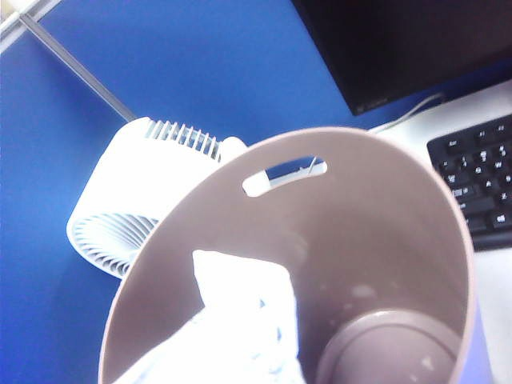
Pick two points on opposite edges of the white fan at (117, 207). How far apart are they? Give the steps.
Physical span: about 19.4 cm
Edge pixels: (76, 250), (193, 128)
Apparent span = sqrt((193 - 76)^2 + (250 - 128)^2) = 169 px
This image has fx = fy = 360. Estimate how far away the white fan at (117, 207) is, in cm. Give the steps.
Distance = focal length * physical span / apparent span = 360 * 19.4 / 169 = 41.3 cm
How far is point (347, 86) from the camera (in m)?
0.360
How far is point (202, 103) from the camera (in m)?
0.574
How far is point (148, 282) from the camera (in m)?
0.235
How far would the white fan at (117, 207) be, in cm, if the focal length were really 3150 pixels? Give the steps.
Distance = focal length * physical span / apparent span = 3150 * 19.4 / 169 = 361.6 cm
